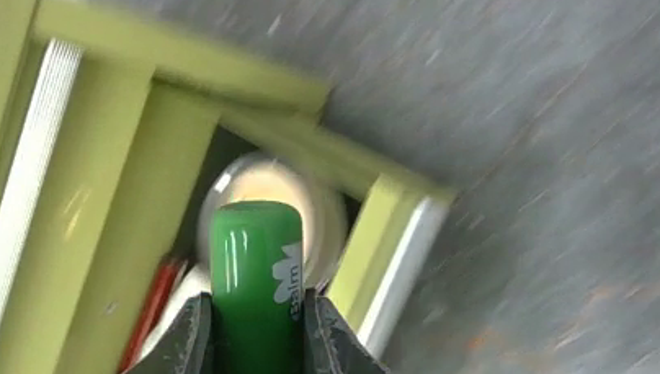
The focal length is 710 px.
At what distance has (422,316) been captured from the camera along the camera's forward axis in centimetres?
28.3

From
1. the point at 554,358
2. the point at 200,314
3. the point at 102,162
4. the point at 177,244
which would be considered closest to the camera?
the point at 200,314

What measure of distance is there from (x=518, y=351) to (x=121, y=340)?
194mm

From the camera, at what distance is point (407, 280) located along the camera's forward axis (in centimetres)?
22.5

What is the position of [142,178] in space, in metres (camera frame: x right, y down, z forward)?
(-0.084, -0.004, 0.310)

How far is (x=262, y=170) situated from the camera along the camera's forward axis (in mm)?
287

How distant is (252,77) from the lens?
0.290 metres

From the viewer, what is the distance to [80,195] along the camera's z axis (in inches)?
10.59

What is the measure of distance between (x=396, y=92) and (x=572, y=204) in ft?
0.295

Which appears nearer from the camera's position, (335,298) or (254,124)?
(335,298)

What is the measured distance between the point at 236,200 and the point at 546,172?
121 mm

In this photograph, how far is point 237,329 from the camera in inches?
5.24

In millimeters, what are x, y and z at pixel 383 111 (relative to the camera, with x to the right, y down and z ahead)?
(22, -32, 308)

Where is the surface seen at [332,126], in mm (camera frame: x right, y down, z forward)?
(0, -27, 324)

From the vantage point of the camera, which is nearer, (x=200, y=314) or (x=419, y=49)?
(x=200, y=314)

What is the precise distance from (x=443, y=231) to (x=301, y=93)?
0.285 ft

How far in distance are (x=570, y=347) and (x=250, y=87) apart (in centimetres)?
15.6

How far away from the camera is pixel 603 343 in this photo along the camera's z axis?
24.0 centimetres

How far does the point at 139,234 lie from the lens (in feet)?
1.062

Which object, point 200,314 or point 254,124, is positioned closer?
point 200,314

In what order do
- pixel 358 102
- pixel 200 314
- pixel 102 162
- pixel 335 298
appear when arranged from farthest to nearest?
pixel 358 102
pixel 102 162
pixel 335 298
pixel 200 314

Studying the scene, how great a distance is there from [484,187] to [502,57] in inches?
1.94

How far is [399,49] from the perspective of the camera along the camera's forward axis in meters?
0.307
